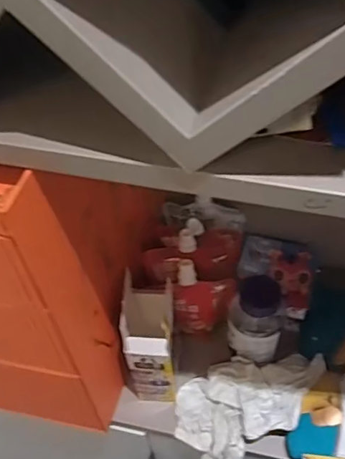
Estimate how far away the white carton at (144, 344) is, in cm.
58.7
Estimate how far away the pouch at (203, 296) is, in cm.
61.7
